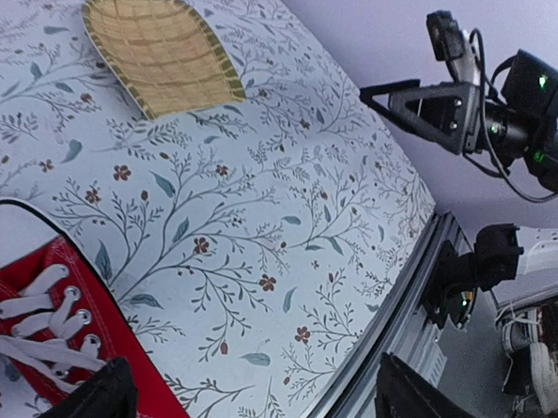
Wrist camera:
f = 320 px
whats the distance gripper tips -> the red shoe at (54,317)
0.130m

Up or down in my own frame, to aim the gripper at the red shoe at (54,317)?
down

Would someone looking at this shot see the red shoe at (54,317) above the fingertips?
yes

